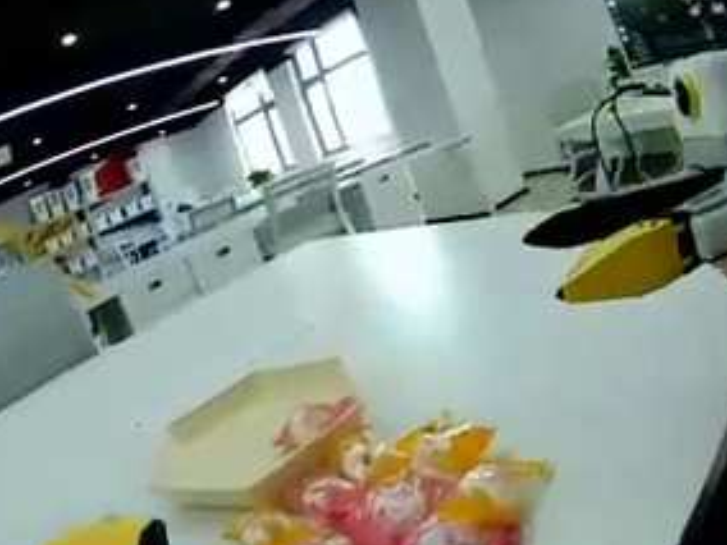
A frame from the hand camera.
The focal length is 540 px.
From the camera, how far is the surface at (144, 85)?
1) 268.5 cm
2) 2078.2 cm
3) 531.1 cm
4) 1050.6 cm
3)
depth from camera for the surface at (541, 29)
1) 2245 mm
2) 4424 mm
2)
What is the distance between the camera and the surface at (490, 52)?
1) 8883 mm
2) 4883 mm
2)
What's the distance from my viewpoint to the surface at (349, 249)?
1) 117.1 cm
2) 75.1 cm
1)
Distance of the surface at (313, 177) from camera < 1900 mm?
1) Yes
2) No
2)
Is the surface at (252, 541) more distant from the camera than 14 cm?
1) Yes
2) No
1)
